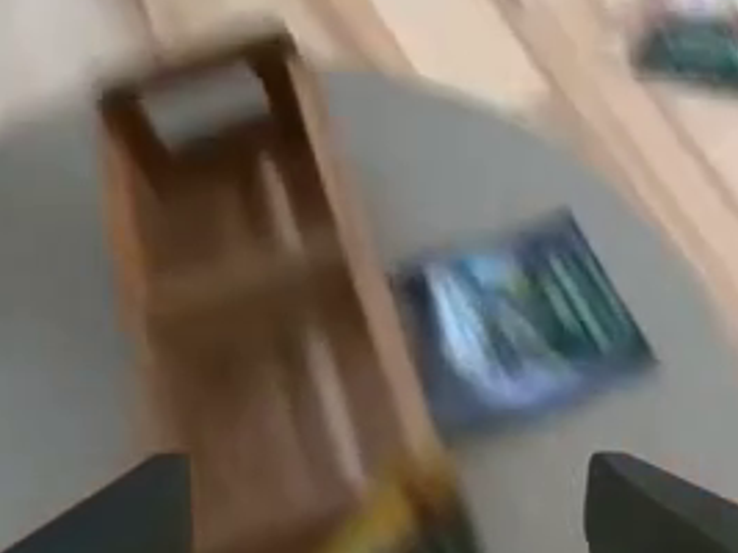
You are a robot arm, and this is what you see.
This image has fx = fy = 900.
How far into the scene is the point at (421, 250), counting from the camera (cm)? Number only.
31.9
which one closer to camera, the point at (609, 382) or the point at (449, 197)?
point at (609, 382)
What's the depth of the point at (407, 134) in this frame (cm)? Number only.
35.0
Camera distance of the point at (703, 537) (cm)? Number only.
8.2
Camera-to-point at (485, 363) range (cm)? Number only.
28.4
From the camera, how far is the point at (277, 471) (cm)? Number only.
27.3
